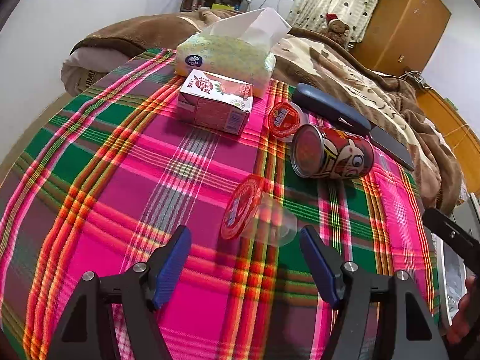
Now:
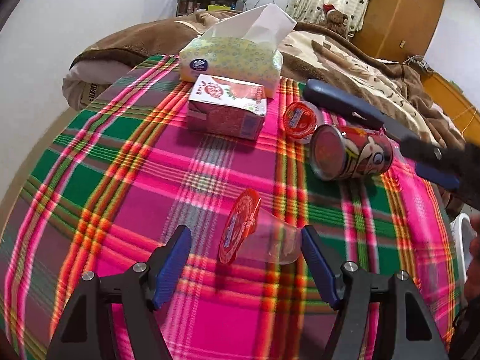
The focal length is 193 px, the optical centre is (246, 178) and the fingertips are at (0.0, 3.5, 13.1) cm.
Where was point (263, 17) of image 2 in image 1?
[260, 19]
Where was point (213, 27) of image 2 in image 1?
[212, 25]
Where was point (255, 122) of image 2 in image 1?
[240, 117]
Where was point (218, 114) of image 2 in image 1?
[206, 107]
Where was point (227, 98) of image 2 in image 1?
[216, 93]
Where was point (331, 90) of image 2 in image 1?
[320, 96]
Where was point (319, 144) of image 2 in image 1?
[300, 143]
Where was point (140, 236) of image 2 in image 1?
[121, 214]
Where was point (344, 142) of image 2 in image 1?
[323, 142]
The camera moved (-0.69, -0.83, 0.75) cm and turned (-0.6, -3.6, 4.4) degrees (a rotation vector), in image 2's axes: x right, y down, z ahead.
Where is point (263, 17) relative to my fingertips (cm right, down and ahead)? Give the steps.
In image 1: (260, 19)
Lens distortion: too large to triangulate
Depth: about 17.4 cm
Right of the camera: about 2.0 cm
Down from the camera: about -19.7 cm
Offset = (right, down, depth) - fingertips = (2.0, -19.7, 17.4) - (0.0, 3.5, 13.1) = (2.0, -23.2, 4.3) cm
Between the fingers? no
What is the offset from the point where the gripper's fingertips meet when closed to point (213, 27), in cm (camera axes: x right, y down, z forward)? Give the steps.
In image 1: (212, 25)
Lens distortion: too large to triangulate
Depth: about 19.5 cm
Right of the camera: about -4.4 cm
Down from the camera: about -20.0 cm
Offset = (right, down, depth) - fingertips = (-4.4, -20.0, 19.5) - (0.0, 3.5, 13.1) = (-4.4, -23.5, 6.4) cm
Between the fingers? no
